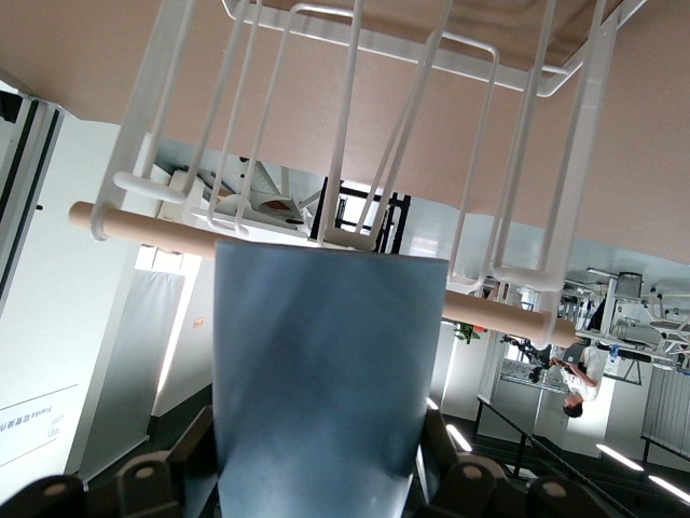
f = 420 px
[request] For this photo, is the cup at (x=325, y=368) or the spot at pixel (x=539, y=70) closer to the camera?
[reply] cup at (x=325, y=368)
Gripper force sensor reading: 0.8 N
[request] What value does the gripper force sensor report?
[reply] The gripper force sensor reports 0.8 N.
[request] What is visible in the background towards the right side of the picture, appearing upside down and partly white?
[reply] It is a person with dark hair wearing a white top.
[request] Along the viewing direction, how far away is the rod at (x=140, y=228), in centimeters?
[reply] 19.7
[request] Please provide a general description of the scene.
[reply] The image is upside down and shows a tapered blue-grey object between dark gripper fingers, in front of a white wire rack with a pale wooden rod. The rack stands against a beige surface. A bright indoor space with white walls, assorted equipment and a person is visible in the background.
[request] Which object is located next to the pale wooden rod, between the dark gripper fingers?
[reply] A smooth, tapered blue-grey object resembling a cup is next to the wooden rod.
